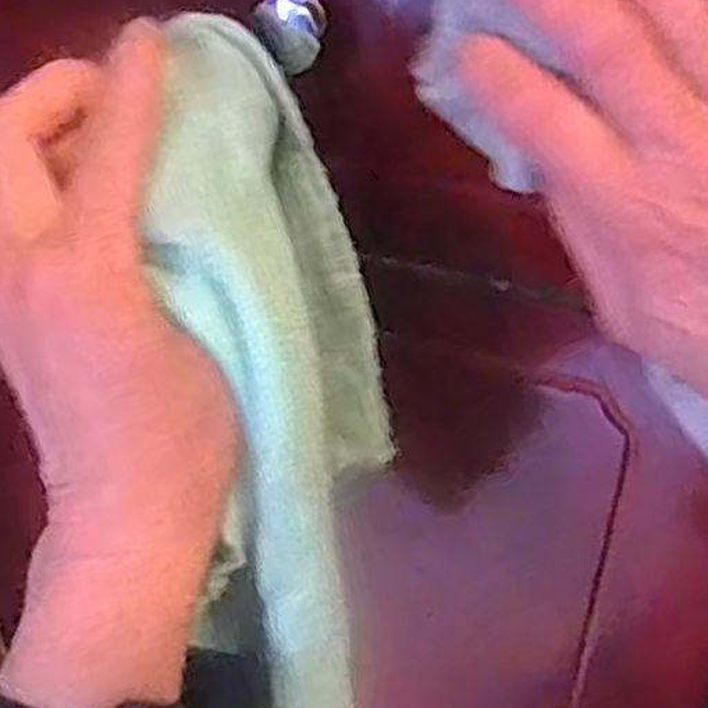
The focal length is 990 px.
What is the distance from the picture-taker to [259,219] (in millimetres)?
271

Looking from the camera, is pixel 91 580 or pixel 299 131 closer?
pixel 91 580

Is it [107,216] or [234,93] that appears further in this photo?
[234,93]

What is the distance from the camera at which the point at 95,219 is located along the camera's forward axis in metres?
0.248

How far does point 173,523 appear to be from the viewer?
0.262 m

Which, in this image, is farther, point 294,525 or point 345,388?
point 345,388

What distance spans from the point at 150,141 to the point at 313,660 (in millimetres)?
148

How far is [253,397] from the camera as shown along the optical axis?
257 mm

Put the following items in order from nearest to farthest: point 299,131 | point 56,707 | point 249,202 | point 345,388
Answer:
point 56,707 → point 249,202 → point 299,131 → point 345,388

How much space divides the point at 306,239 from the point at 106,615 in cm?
12.7

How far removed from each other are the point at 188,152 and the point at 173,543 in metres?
0.103

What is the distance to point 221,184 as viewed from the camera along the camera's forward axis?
0.265m

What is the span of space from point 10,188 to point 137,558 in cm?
10.0

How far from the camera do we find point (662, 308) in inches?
10.31

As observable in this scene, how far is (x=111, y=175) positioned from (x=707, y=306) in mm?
157

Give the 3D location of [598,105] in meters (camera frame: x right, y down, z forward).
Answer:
(0.062, -0.064, 0.250)

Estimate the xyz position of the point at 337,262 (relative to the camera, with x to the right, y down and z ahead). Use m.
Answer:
(-0.005, -0.029, 0.317)

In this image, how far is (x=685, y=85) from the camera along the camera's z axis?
0.246 metres

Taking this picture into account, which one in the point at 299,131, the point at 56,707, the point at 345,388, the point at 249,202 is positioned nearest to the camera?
the point at 56,707

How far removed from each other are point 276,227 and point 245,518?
0.264ft

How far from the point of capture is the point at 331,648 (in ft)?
0.922

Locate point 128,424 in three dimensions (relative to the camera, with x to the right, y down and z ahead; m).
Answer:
(-0.056, 0.018, 0.252)

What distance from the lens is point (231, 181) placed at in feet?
0.877
